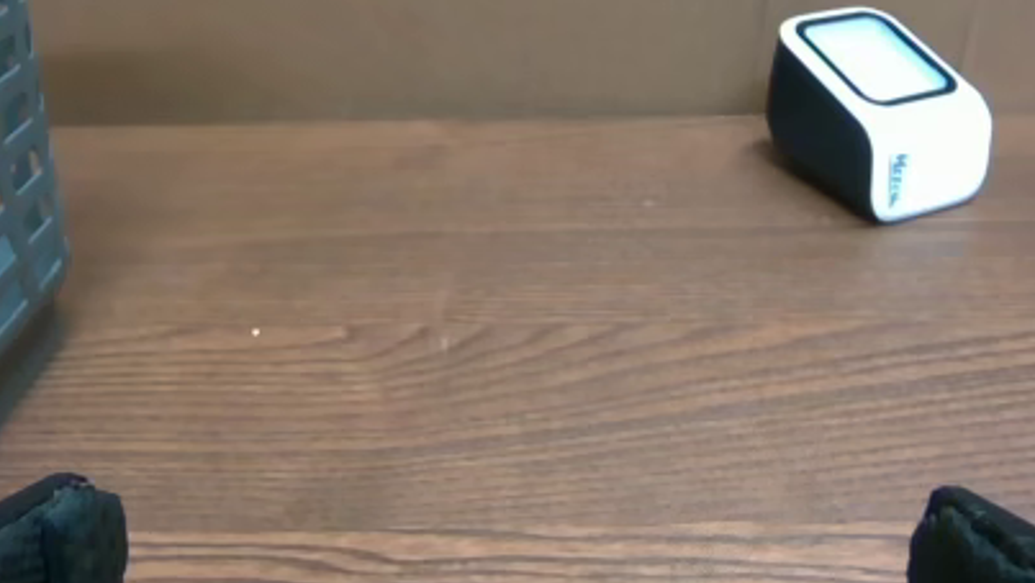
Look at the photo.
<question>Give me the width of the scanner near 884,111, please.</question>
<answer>146 mm.</answer>
